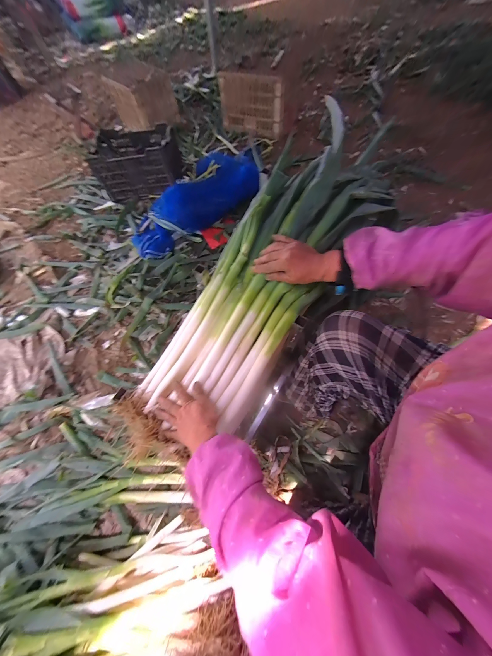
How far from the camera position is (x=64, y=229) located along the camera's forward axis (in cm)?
126.3

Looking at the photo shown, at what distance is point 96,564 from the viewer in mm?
584

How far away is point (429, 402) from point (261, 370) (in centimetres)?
27.0

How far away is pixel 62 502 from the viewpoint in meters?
0.64

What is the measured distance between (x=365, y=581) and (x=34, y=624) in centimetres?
73.6

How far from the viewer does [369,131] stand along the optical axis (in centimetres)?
165.6

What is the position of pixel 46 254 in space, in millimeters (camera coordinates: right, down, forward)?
(-1118, -411, 1185)

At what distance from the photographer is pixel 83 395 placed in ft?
2.65

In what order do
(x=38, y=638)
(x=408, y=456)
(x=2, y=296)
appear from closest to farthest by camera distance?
(x=408, y=456)
(x=38, y=638)
(x=2, y=296)

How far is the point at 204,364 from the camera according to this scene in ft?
1.56

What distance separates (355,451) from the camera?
0.66 m

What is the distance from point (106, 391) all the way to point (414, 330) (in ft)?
4.22

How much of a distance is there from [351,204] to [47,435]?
3.929 feet

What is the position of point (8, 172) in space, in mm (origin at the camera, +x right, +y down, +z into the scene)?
(-1878, -1233, 1677)

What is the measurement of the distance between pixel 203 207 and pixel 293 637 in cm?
137.8

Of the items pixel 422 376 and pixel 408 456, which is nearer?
pixel 408 456

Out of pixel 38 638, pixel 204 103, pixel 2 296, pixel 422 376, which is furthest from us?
pixel 204 103

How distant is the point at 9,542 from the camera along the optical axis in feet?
1.97

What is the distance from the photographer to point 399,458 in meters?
0.26

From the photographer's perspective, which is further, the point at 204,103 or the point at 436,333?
the point at 204,103

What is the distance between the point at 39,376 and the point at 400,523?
1.17 m

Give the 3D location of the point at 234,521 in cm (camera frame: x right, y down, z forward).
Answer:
(-1.4, 22.5, 24.7)

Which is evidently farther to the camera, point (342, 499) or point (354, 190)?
point (342, 499)
